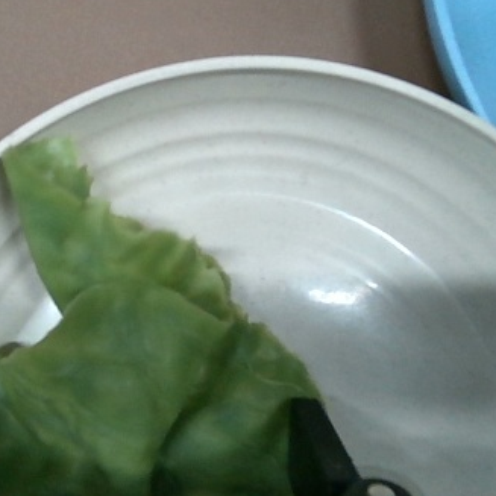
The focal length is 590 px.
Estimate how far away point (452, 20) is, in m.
0.174
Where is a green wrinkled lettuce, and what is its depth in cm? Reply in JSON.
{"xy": [131, 433], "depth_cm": 12.6}
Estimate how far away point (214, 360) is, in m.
0.135
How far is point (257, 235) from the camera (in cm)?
16.3
